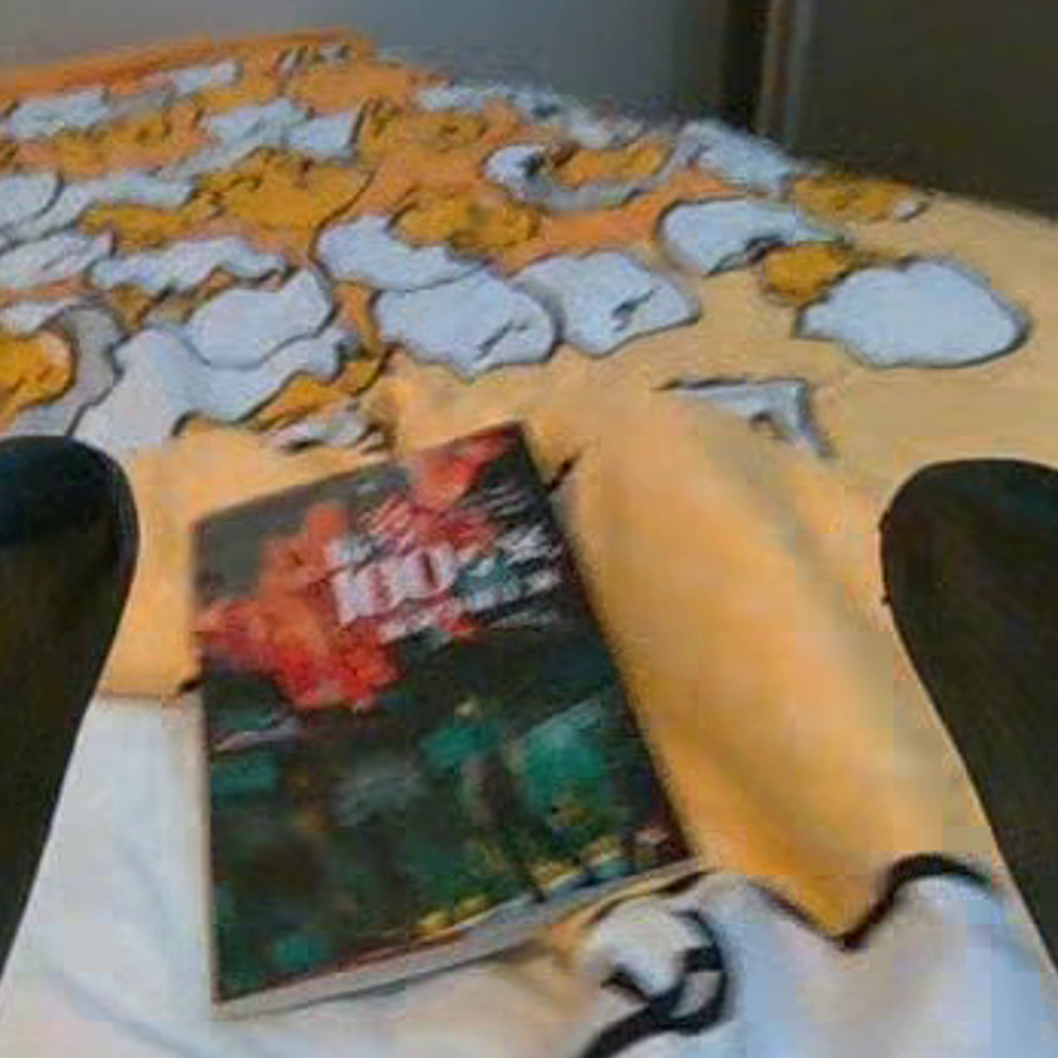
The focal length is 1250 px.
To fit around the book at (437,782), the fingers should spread 0.132 m.
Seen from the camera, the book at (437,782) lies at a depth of 0.373 m.
